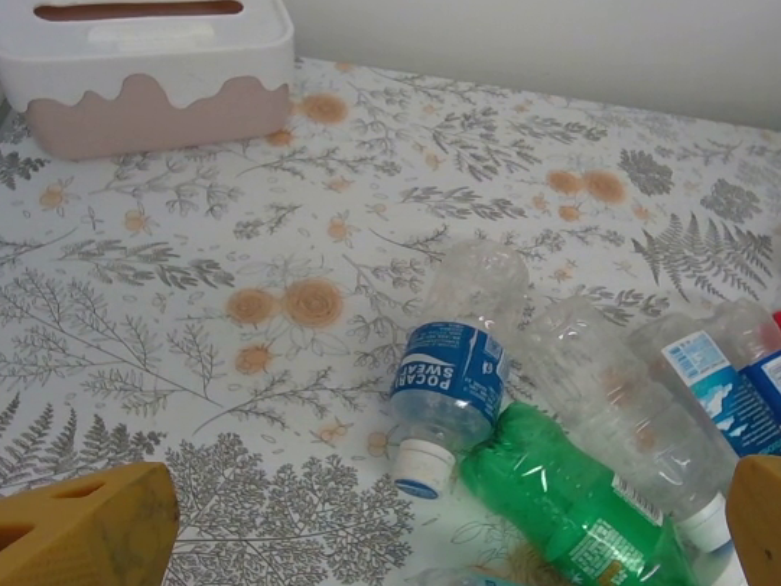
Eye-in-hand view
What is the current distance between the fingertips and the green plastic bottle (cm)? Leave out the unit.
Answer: 22.7
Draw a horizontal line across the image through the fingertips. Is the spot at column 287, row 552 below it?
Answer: yes
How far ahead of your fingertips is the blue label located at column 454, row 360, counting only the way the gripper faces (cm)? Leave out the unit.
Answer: 19.4
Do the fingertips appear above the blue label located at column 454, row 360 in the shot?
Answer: no
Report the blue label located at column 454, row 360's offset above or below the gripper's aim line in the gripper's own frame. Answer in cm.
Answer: down by 10.4
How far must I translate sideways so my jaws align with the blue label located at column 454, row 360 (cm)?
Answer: right by 0.4
